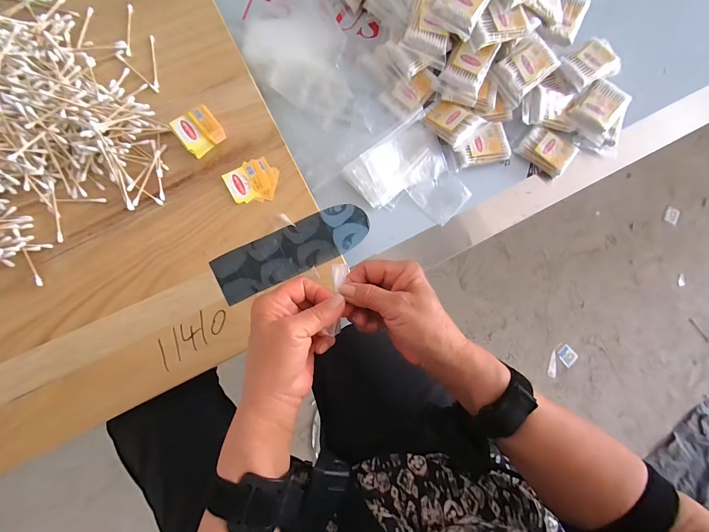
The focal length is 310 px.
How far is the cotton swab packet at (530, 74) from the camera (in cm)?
43.7
